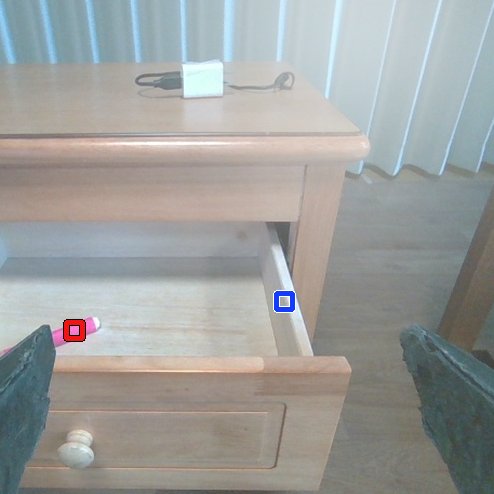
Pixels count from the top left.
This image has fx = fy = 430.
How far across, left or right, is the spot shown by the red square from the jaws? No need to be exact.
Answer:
12 cm left
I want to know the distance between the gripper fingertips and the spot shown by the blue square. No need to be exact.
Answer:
about 29 cm
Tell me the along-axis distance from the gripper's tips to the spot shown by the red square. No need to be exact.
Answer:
about 25 cm
